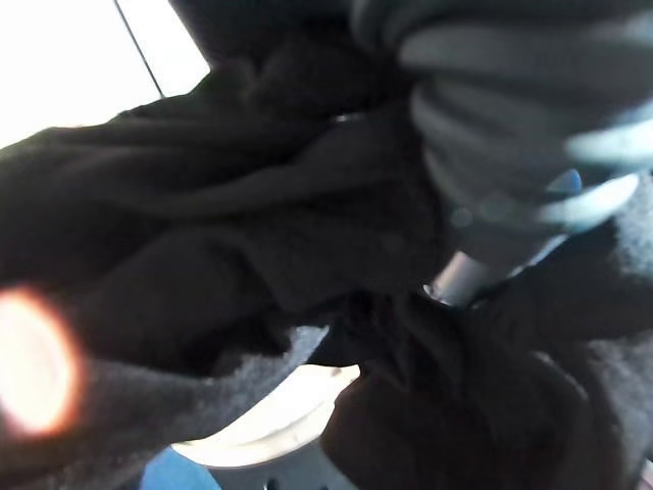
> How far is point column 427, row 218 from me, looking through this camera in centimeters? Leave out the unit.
8.2
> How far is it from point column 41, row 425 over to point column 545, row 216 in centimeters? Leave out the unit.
10.6
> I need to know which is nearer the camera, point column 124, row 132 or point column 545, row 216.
point column 545, row 216
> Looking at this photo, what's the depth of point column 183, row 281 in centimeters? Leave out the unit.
9.4
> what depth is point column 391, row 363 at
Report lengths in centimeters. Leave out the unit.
11.5
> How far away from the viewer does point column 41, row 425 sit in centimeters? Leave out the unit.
6.1
